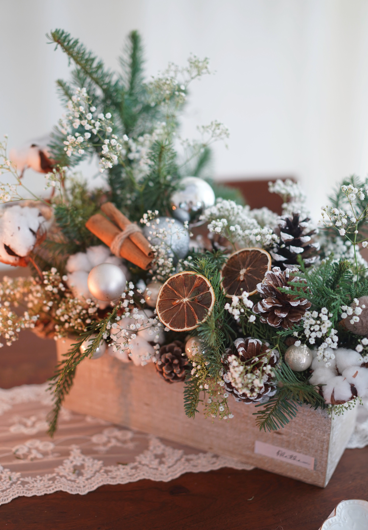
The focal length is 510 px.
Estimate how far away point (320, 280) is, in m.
0.428
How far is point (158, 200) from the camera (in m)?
0.583
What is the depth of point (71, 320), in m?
0.493
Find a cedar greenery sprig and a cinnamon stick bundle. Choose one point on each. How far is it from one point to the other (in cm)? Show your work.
Cedar greenery sprig: at (209, 337), depth ≈ 40.7 cm
Cinnamon stick bundle: at (110, 235), depth ≈ 50.6 cm
Gap in the image plane ≈ 12.9 cm
Depth gap = 50.6 - 40.7 = 9.9 cm
Straight-line distance = sqrt(gap in the image plane^2 + depth gap^2) = sqrt(12.9^2 + 9.9^2) = 16.3 cm
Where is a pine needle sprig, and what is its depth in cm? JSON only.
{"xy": [71, 364], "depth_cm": 45.2}
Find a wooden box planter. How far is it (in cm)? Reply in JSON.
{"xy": [222, 437], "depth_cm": 48.1}
